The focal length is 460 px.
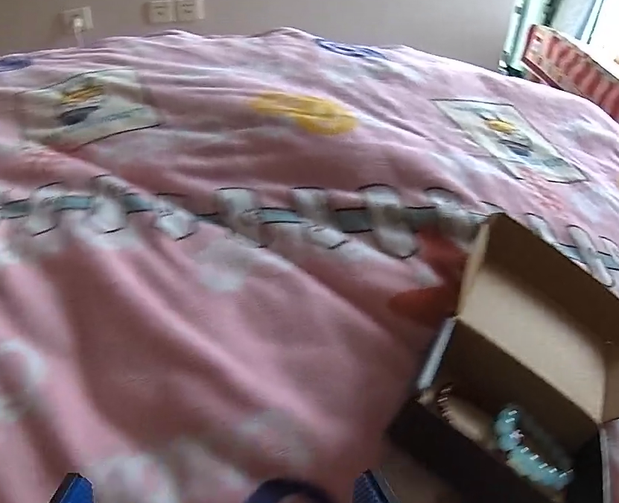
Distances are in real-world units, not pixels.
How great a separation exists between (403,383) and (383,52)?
1.981 ft

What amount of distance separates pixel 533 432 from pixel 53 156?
1.642 feet

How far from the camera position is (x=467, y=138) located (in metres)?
0.55

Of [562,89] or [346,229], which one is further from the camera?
[562,89]

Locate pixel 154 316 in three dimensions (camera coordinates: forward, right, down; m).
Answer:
(0.281, -0.099, 0.040)

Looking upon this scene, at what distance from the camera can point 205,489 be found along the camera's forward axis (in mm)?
217

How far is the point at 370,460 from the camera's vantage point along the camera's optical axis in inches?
9.58

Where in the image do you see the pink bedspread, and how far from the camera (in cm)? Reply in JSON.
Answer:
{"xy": [74, 342], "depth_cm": 27.3}

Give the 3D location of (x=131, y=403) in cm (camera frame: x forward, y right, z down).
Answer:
(24.6, -10.5, 8.8)

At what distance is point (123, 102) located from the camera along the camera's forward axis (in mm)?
508

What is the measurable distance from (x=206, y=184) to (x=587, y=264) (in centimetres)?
38.6

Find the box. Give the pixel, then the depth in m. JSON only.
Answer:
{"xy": [532, 393], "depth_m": 0.285}

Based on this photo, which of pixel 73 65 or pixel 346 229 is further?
pixel 73 65

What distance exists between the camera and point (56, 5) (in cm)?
128.4

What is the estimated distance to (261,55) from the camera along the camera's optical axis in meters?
0.64

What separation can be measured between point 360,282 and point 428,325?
6.0cm

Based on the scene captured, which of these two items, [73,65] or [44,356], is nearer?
[44,356]

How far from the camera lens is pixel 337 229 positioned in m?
0.39

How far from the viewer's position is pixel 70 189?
1.253 ft
